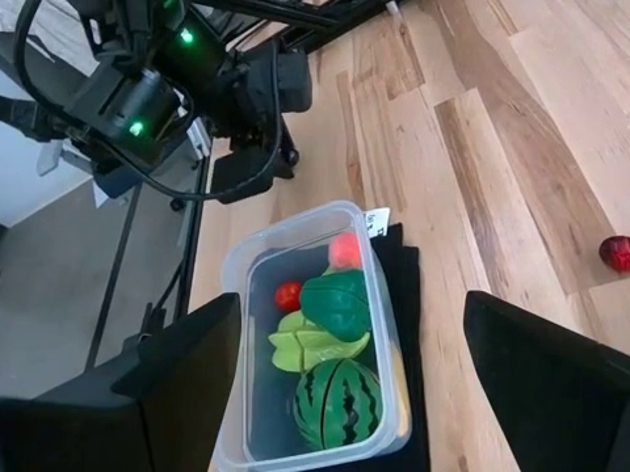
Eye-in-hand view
1. How far away does the spot at (184, 51) sit from the point where this was shot? Give it in metres. Roughly is fine. Number only.
0.31
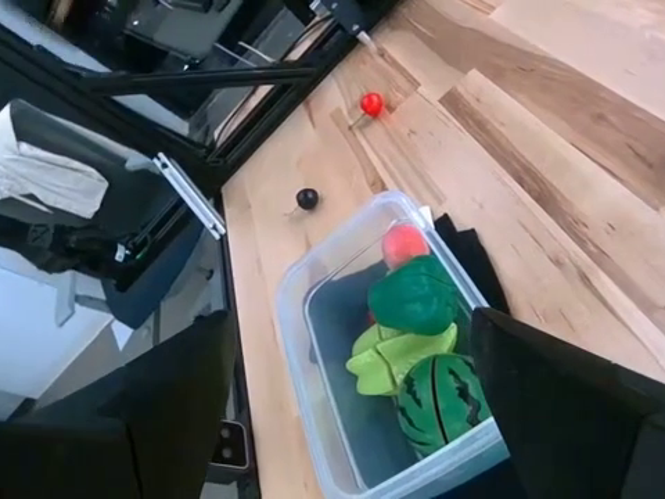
2. How far away does the spot at (211, 426) sit from the point where this was shot? Give it in metres. Roughly is fine. Number only.
0.09
